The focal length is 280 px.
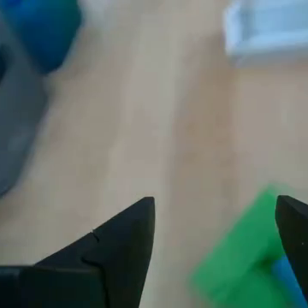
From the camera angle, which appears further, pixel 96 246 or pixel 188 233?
pixel 188 233

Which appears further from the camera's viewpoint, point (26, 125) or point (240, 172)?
point (26, 125)

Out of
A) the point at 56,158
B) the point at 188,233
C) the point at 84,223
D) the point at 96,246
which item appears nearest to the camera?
the point at 96,246

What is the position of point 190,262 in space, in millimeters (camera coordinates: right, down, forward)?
(21, 62, 156)

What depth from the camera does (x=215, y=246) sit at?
0.157m

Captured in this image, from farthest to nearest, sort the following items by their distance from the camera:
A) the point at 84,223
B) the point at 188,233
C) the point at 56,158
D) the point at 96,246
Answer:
the point at 56,158, the point at 84,223, the point at 188,233, the point at 96,246

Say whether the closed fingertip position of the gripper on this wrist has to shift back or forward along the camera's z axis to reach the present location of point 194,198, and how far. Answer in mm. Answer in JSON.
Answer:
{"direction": "forward", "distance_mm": 70}

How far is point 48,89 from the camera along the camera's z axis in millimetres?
258

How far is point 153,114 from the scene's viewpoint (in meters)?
0.225

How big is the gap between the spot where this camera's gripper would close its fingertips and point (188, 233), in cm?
6.5

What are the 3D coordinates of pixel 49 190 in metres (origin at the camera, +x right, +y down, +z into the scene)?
(-0.076, 0.027, 0.213)

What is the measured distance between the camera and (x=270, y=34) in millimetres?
215

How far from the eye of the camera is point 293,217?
85 mm

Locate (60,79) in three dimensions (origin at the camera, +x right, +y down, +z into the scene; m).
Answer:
(-0.090, -0.073, 0.284)

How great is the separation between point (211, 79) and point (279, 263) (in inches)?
5.96

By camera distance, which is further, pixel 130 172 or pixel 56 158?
pixel 56 158

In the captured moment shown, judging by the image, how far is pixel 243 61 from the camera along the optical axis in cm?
22.2

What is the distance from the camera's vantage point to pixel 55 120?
25.2 cm

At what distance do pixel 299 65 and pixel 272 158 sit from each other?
0.301 ft

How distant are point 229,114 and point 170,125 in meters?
0.046

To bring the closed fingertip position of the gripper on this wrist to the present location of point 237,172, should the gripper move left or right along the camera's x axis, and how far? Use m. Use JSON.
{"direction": "right", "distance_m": 0.032}

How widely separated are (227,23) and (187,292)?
0.729 ft

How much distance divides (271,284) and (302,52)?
0.574ft

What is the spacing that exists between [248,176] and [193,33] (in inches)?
6.50

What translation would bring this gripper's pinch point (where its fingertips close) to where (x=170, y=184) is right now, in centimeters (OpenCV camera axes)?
(-1.2, 0.0, 8.0)

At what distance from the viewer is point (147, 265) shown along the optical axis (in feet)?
0.310

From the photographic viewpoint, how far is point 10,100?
214 millimetres
